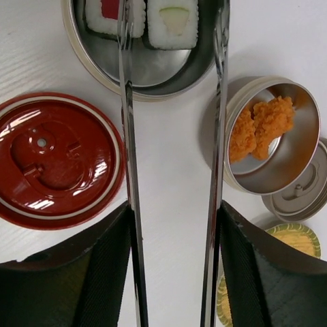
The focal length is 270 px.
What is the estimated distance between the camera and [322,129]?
13.02 inches

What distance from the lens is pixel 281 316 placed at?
0.059 m

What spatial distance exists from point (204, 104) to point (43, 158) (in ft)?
0.513

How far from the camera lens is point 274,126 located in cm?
25.6

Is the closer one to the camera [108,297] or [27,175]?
[108,297]

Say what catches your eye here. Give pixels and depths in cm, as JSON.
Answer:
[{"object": "yellow woven plate", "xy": [297, 238], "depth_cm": 35.9}, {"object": "small steel tin", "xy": [290, 171], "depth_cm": 27.8}, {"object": "lunch box", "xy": [162, 68], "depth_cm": 23.6}, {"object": "grey lid", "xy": [318, 185], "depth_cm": 34.9}, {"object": "red lid", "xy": [45, 160], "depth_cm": 23.1}]

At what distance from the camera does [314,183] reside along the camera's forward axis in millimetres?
347

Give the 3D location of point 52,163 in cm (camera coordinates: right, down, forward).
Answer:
(-9.4, 0.0, 23.3)

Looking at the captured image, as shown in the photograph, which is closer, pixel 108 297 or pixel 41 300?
pixel 41 300

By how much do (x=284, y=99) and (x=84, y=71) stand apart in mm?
187

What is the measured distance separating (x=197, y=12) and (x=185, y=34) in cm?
1.9

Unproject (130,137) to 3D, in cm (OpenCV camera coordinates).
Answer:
(-2.9, -2.3, 24.6)

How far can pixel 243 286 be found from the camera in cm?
8.6

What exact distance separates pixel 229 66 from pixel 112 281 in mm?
233

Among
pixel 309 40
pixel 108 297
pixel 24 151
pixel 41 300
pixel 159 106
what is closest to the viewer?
pixel 41 300

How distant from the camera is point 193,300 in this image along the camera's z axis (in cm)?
34.8

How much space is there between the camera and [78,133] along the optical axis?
0.230m

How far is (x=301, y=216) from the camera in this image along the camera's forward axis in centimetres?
35.2
